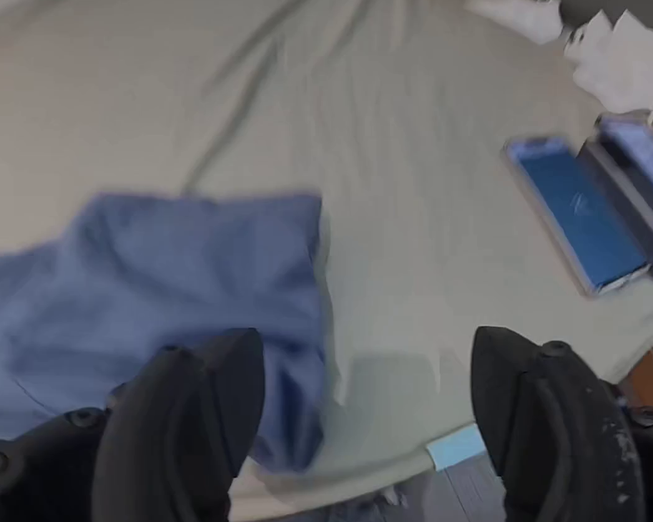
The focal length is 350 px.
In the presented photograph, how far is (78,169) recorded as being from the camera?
322mm

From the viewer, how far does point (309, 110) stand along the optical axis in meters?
0.350

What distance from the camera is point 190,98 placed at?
1.225ft

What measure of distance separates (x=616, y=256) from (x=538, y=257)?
0.243ft

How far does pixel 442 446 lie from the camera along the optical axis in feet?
0.601

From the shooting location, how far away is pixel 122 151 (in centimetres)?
33.1

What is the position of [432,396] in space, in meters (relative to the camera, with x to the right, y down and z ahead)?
(0.062, 0.086, 0.205)

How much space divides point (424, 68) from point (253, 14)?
13.60 inches

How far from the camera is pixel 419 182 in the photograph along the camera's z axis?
11.49 inches

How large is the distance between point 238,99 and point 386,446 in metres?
0.362

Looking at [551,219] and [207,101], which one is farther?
[207,101]

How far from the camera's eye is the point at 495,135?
1.042 feet

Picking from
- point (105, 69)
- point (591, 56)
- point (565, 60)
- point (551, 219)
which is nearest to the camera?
point (551, 219)

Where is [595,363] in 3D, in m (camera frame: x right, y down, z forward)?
(0.183, 0.085, 0.199)

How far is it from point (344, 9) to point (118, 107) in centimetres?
40.6

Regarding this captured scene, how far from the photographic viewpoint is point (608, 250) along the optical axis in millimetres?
233

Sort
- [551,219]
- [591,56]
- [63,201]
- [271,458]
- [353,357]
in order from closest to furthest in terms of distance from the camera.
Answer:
[271,458], [353,357], [551,219], [63,201], [591,56]

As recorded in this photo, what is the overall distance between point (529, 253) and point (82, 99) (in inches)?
22.64

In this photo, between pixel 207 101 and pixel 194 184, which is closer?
pixel 194 184

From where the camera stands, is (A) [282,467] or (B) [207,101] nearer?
(A) [282,467]

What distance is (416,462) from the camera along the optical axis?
7.19 inches

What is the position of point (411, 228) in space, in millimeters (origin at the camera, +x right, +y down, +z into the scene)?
(65, -24, 269)

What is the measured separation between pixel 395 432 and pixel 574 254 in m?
0.190
